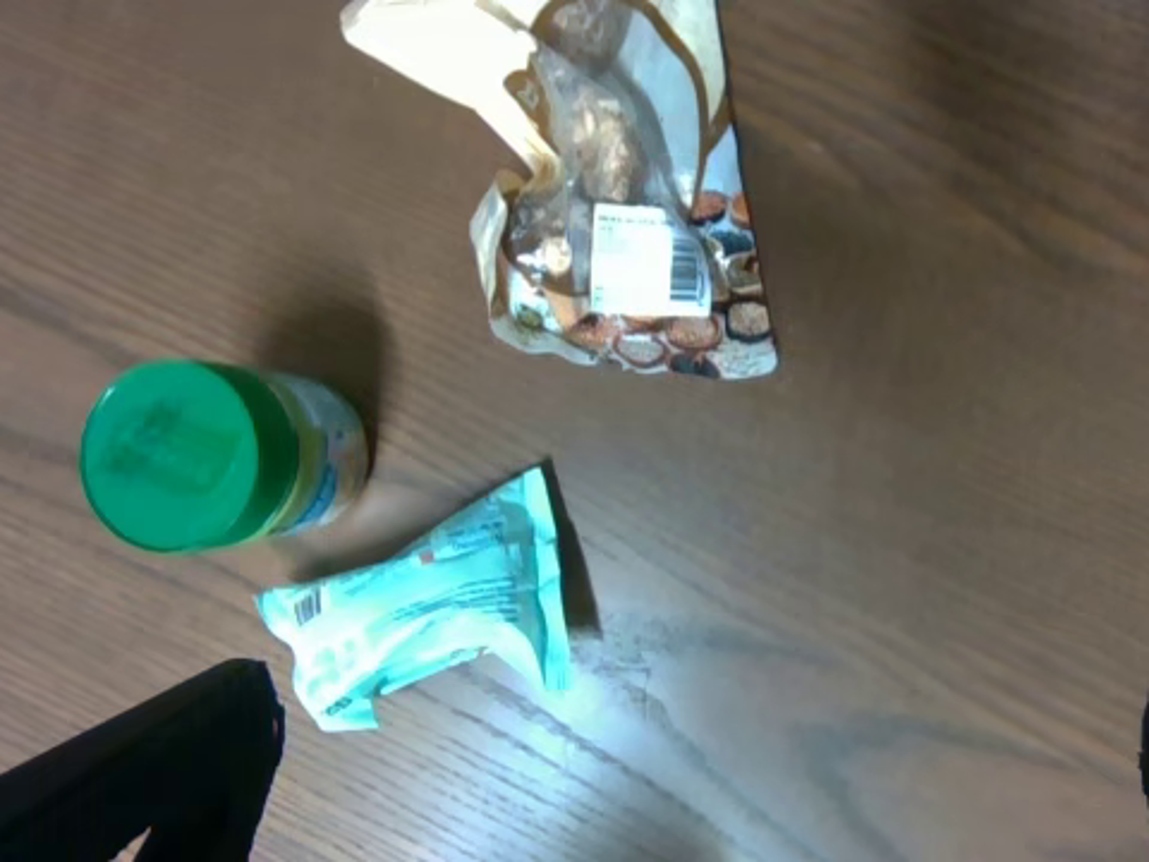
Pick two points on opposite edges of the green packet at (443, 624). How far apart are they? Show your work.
Physical span ≈ 11.0 cm
Opposite edges: (295, 691), (559, 573)
Apparent span = √((559 - 295)² + (691 - 573)²) = 289 px
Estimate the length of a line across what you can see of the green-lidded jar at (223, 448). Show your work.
Physical span ≈ 6.0 cm
Opposite edges: (223, 365), (223, 544)
Apparent span = 544 - 365 = 179 px
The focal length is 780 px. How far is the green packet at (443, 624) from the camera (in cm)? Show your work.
Distance from the camera = focal length · physical span / apparent span = 780 · 11.0 / 289 = 29.7 cm
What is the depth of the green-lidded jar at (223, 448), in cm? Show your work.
Distance from the camera = focal length · physical span / apparent span = 780 · 6.0 / 179 = 26.1 cm
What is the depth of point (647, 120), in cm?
30.6
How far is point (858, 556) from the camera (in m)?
0.32
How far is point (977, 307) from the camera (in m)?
0.31
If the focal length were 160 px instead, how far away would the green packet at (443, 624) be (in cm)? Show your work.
Distance from the camera = focal length · physical span / apparent span = 160 · 11.0 / 289 = 6.1 cm
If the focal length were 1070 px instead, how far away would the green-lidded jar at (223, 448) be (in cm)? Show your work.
Distance from the camera = focal length · physical span / apparent span = 1070 · 6.0 / 179 = 35.9 cm
